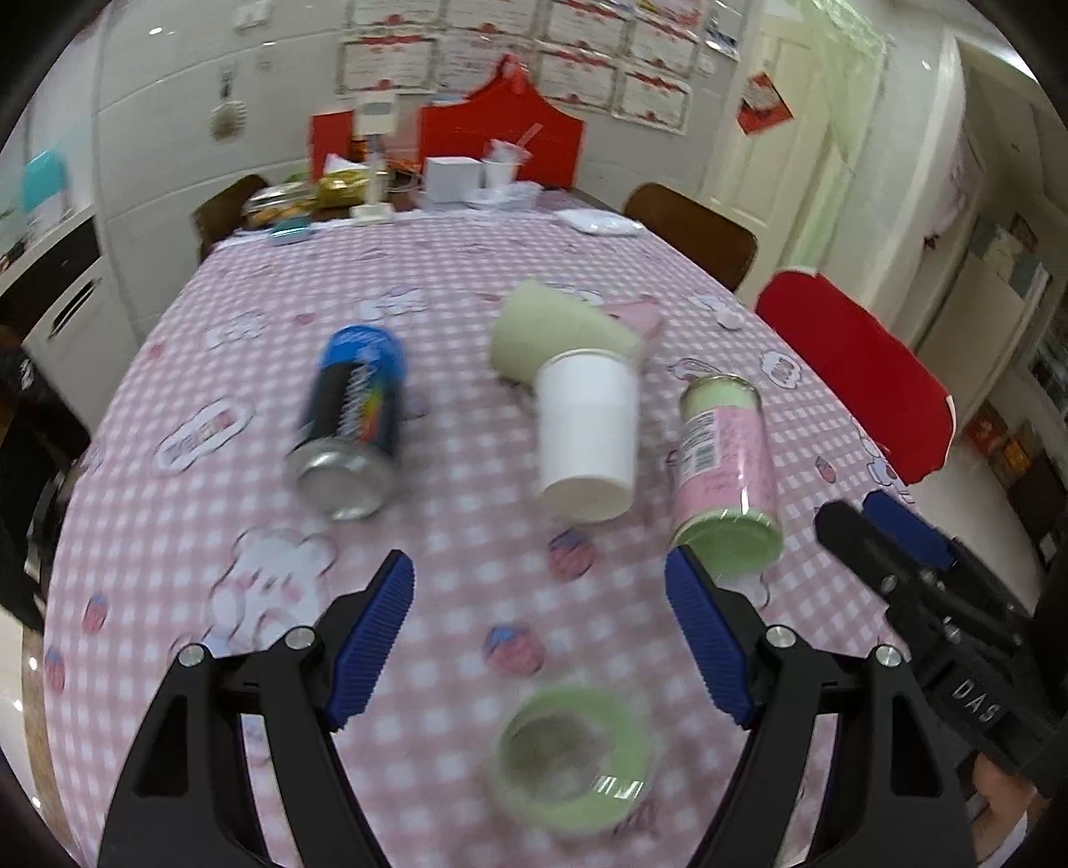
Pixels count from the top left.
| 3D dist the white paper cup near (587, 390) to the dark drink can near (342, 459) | 14.1cm |
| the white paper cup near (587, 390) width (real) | 5.7cm |
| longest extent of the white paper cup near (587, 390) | 10.5cm |
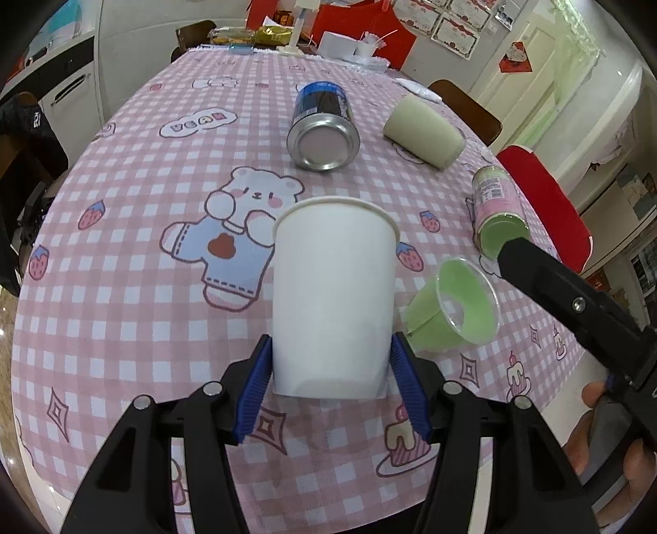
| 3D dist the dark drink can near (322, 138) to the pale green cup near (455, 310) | 18.6cm |
